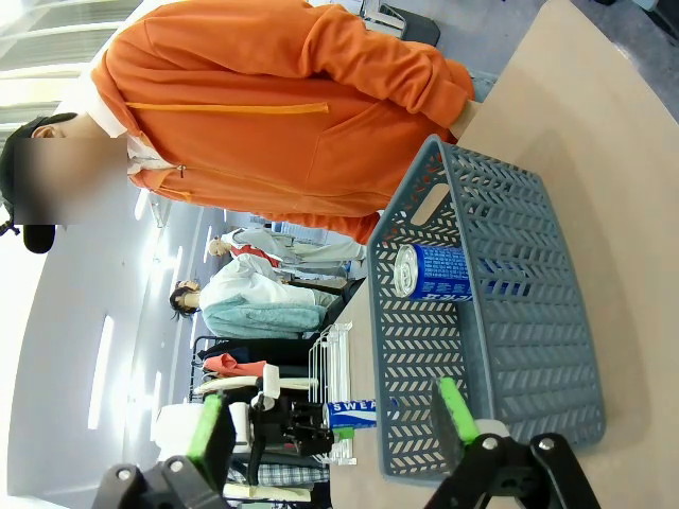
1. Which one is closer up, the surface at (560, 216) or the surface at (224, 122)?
the surface at (560, 216)
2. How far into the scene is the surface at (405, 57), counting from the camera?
approximately 0.514 m
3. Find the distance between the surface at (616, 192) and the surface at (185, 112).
approximately 0.584 m
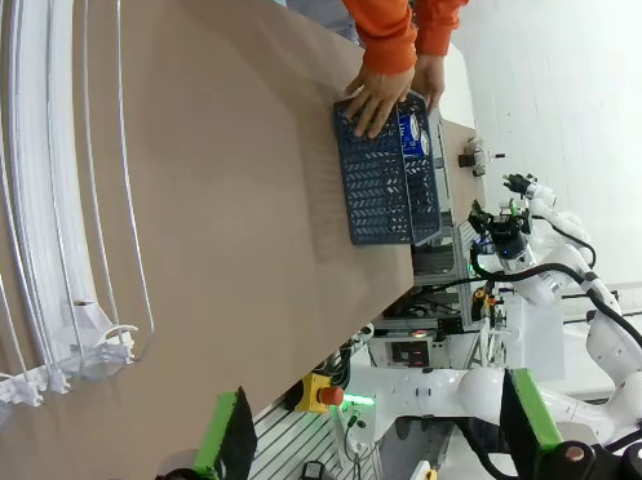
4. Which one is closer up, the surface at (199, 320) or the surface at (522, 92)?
the surface at (199, 320)
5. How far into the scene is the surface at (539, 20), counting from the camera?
approximately 3.691 m
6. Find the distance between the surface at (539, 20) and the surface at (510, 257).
approximately 3.693 m
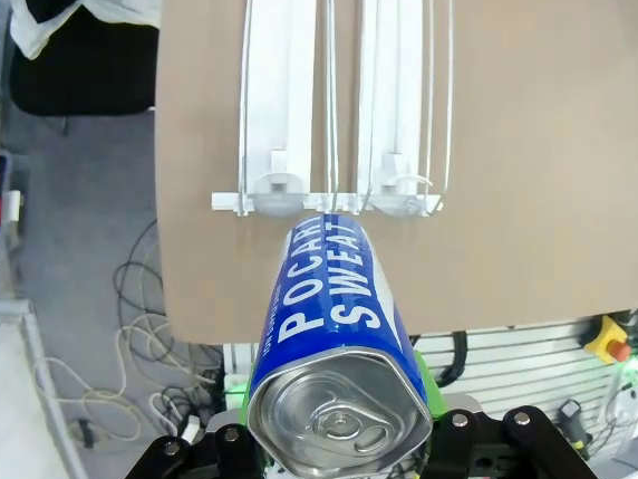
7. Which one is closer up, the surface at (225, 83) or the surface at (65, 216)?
the surface at (225, 83)
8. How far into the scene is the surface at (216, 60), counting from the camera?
approximately 0.378 m
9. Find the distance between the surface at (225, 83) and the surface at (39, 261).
approximately 1.299 m
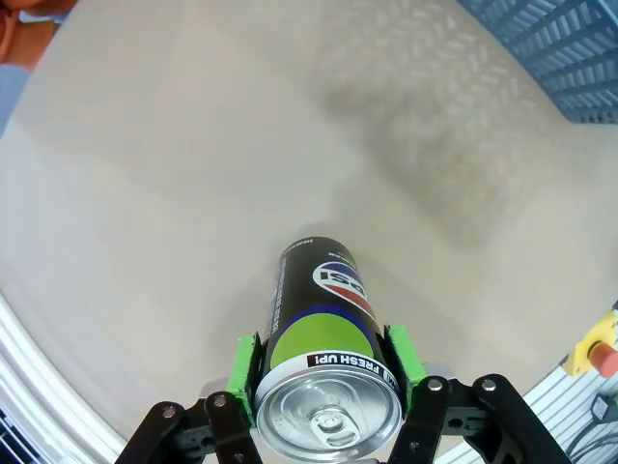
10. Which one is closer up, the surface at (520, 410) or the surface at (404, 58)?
the surface at (520, 410)
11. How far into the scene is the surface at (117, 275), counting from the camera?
approximately 0.294 m
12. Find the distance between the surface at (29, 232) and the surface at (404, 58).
approximately 0.412 m
